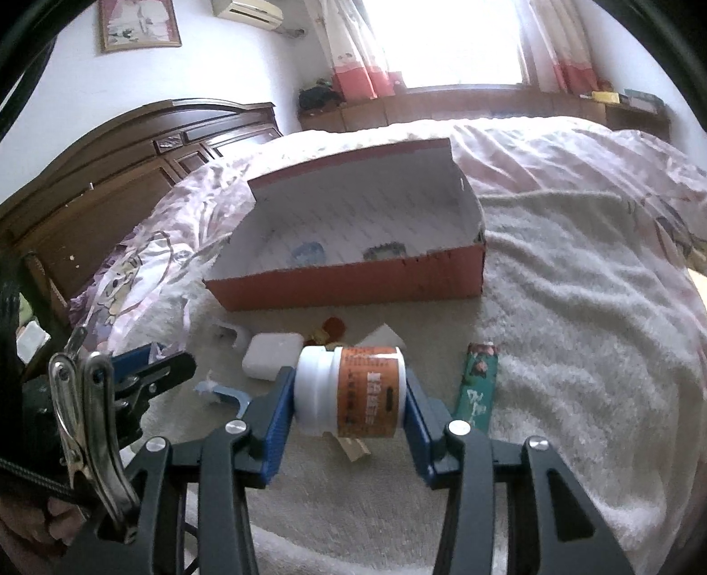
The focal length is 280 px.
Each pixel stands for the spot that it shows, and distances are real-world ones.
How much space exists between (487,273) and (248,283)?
227 millimetres

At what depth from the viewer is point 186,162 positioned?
1.03 metres

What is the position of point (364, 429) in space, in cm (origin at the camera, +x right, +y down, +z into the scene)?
(0.4, 5.1, 9.1)

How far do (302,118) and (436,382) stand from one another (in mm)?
2664

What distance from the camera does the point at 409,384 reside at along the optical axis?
9.5cm

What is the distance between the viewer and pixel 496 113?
1745 millimetres

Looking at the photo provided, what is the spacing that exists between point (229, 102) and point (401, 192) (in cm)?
165.0

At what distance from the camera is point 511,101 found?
1628 mm

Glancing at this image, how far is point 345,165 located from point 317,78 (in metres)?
2.76

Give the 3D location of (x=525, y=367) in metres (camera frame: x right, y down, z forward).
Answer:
(0.121, 0.054, 0.161)

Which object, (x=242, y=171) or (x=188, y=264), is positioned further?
(x=242, y=171)

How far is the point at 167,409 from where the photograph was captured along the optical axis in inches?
8.45

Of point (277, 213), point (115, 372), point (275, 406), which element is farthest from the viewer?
point (277, 213)

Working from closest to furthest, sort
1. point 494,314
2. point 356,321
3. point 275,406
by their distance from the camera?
point 275,406 → point 494,314 → point 356,321

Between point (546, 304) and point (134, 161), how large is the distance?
1402mm

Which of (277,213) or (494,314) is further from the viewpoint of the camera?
(277,213)

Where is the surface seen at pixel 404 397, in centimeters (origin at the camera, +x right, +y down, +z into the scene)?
(1.8, 3.8, 9.0)

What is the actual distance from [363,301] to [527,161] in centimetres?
37.4

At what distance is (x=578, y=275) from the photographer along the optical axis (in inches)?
7.73

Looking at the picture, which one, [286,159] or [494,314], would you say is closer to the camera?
[494,314]

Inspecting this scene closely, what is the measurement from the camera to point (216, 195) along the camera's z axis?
0.69 meters

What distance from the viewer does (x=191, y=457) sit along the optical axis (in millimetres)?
58

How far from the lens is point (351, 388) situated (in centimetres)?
9.3
